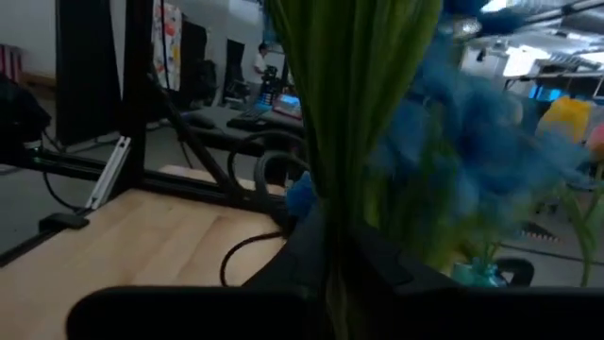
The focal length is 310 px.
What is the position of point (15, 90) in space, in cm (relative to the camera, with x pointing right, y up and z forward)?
(-55.7, 15.5, 58.3)

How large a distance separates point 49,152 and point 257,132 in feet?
1.773

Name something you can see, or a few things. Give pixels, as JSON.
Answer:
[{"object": "blue flowers", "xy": [481, 132]}]

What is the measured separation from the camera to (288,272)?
6.3cm

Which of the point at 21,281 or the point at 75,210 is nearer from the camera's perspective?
the point at 21,281

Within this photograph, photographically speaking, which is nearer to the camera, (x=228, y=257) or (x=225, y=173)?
(x=228, y=257)

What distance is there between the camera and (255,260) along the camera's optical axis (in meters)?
0.477

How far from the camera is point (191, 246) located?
0.479 meters

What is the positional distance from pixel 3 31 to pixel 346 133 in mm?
5257

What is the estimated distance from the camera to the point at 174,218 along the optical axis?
0.546 metres

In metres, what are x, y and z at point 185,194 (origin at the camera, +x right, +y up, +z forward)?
(-0.249, -0.048, 0.635)

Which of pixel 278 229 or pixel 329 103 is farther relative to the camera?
pixel 278 229

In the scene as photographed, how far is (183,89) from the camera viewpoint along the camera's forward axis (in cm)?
424.8

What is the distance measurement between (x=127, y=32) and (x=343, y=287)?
619 millimetres

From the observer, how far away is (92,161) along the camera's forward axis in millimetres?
673

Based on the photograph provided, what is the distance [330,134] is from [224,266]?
41.2 cm

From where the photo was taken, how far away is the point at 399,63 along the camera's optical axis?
0.082 meters

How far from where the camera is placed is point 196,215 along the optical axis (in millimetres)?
573
